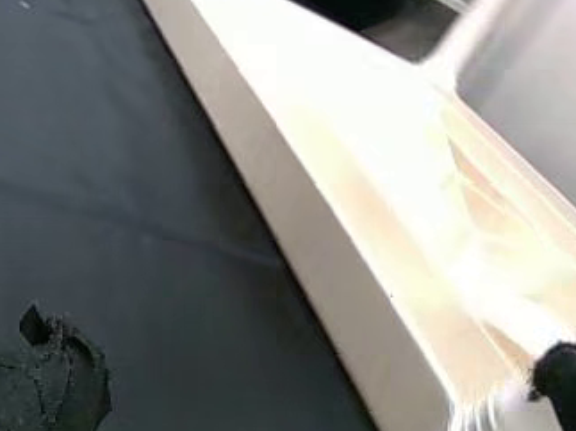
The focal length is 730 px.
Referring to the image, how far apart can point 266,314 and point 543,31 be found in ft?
2.21

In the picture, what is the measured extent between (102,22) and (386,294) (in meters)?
0.26

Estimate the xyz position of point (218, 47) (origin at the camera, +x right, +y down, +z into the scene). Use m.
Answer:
(-0.038, -0.092, 0.407)

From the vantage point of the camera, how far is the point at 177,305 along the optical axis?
0.25m

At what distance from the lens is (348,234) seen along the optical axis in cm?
29.0

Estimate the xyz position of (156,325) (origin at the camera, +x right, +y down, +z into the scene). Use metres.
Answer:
(-0.042, 0.035, 0.232)

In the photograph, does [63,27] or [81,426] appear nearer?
[81,426]

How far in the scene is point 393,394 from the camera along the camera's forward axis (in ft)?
0.79

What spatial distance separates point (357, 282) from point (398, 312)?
0.083 ft

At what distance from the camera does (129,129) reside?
0.34 m

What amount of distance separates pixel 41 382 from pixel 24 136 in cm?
22.2

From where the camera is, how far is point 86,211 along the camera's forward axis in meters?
0.26

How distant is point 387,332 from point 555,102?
2.025ft

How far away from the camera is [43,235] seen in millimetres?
238

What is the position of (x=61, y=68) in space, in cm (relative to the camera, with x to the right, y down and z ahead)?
(-10.7, -6.9, 35.0)

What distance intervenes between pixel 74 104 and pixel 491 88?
64.0 cm

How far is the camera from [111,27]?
1.419 ft

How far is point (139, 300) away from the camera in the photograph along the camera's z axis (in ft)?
0.78

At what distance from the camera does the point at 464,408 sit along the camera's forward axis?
211mm
